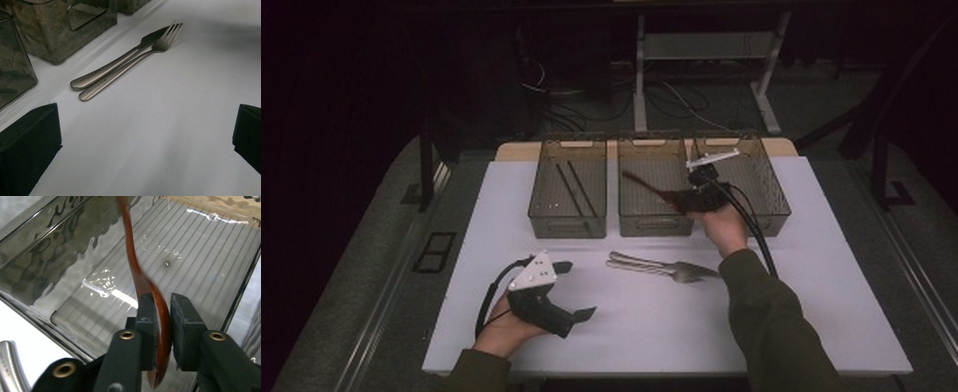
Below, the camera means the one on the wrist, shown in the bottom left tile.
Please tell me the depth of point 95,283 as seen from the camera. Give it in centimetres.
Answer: 21.1
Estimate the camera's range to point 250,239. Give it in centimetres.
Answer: 20.9
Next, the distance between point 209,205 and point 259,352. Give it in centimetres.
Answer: 21.1
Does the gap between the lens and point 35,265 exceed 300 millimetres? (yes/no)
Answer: no
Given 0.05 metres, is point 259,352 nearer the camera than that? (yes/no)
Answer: no
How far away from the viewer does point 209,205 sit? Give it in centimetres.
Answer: 24.1
